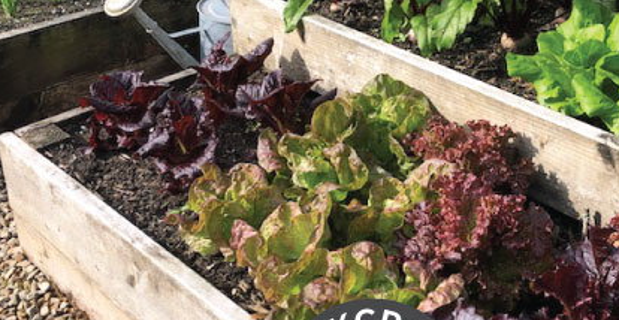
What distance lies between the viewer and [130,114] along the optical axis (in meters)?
3.11

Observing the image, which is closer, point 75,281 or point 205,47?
point 75,281

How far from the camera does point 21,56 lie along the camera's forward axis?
12.7 feet

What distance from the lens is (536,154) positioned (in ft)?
8.99

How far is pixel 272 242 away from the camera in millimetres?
2416

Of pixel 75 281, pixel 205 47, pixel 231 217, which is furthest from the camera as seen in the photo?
pixel 205 47

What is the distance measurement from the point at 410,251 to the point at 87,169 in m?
1.19

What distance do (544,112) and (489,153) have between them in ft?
0.73

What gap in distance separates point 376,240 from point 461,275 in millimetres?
349

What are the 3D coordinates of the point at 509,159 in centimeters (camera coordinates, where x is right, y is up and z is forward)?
(57, 0, 272)

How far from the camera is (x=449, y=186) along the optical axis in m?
2.39

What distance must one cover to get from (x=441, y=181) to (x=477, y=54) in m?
0.86

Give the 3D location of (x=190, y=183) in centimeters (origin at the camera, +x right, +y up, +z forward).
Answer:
(-35, -7, 290)

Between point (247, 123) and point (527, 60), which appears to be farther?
point (247, 123)

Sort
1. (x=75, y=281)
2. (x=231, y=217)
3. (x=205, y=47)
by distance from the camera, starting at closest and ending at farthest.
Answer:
(x=231, y=217)
(x=75, y=281)
(x=205, y=47)

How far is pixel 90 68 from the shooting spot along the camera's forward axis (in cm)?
407

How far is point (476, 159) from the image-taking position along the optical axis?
2.58 metres

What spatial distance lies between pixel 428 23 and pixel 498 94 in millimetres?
383

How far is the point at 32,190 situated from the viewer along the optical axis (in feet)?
10.1

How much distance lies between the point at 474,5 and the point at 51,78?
6.07ft

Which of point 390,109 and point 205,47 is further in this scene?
point 205,47

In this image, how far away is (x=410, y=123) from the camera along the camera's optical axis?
2854 millimetres

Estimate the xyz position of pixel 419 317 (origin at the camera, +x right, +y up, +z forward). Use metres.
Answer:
(0.24, -0.35, 2.10)
